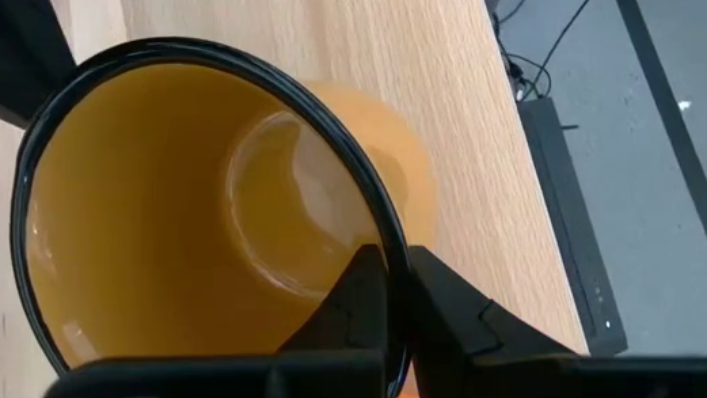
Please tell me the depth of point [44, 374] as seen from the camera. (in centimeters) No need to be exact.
About 33 cm.

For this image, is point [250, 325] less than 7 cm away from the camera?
No.

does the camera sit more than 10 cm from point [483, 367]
No.

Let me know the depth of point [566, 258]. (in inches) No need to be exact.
About 30 in.

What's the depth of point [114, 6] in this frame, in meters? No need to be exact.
About 0.40 m.

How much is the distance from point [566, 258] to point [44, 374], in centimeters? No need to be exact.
About 73 cm.

